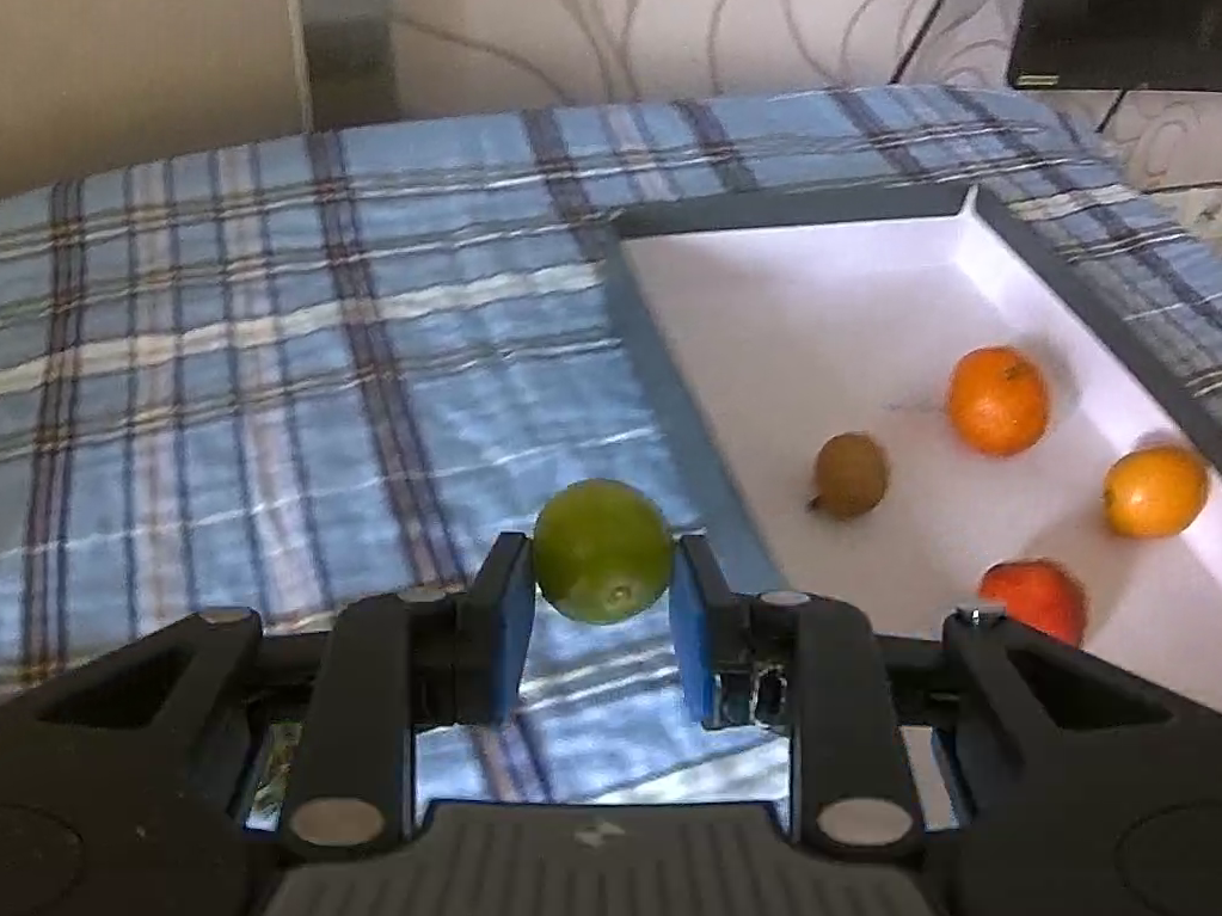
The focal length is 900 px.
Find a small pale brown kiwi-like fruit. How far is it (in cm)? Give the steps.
Pixel: (854, 468)
Edge pixels: (847, 518), (855, 433)
Size in the image = sqrt((855 - 847)^2 + (518 - 433)^2) = 85 px
Real size ≈ 2.6 cm
Distance from the camera = focal length * real size / size in the image = 900 * 2.6 / 85 = 27.5 cm
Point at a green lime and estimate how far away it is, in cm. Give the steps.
Pixel: (602, 545)
Edge pixels: (603, 479), (603, 624)
Size in the image = 624 - 479 = 145 px
Real size ≈ 2.5 cm
Distance from the camera = focal length * real size / size in the image = 900 * 2.5 / 145 = 15.5 cm
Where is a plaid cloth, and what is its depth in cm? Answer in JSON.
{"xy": [277, 377], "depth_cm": 31.0}
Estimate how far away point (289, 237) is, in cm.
36.9
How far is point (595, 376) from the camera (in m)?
0.32
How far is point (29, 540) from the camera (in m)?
0.24
